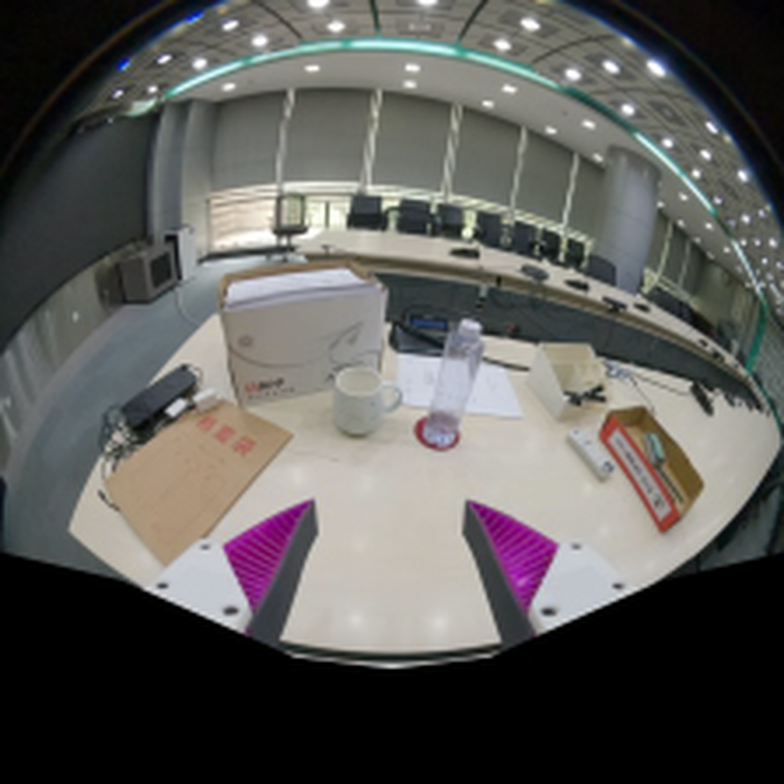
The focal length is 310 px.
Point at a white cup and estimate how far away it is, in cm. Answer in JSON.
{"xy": [358, 407], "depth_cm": 50.9}
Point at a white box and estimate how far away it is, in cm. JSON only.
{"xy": [274, 348], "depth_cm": 52.5}
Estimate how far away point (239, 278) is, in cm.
63.0
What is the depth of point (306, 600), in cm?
31.2
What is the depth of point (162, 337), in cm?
215.9
